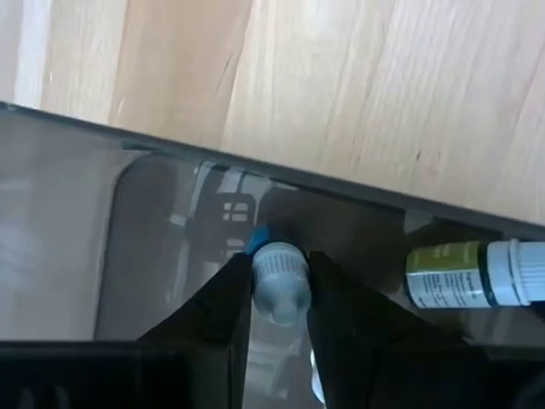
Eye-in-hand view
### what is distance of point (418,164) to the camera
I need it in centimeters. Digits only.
12.7

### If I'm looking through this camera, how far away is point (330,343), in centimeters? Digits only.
8.5

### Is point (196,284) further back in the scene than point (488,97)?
Yes

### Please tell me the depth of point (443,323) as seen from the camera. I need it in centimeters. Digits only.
13.2

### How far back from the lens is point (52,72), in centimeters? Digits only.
14.1

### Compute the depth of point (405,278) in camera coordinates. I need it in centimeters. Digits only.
11.4

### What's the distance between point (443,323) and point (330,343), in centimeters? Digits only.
6.7

